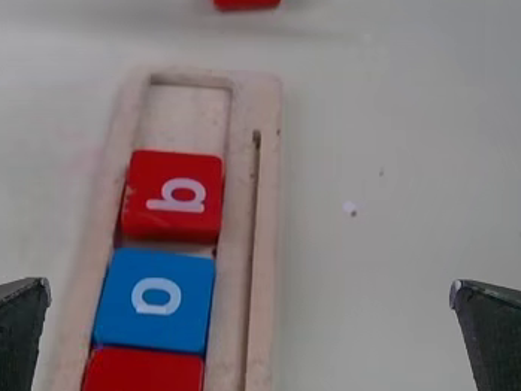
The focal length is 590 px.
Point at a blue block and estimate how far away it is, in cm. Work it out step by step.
Pixel: (157, 291)
Edge pixels: (102, 295), (210, 308)
Span in pixels = sqrt((210 - 102)^2 + (308 - 295)^2) = 109 px
Real span: about 3.1 cm
Distance from the camera = focal length * real span / span in pixels = 590 * 3.1 / 109 = 16.8 cm
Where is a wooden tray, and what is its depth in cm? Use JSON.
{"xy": [176, 108], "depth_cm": 21.5}
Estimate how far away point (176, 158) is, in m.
0.196
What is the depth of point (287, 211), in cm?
19.2
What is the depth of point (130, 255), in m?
0.175
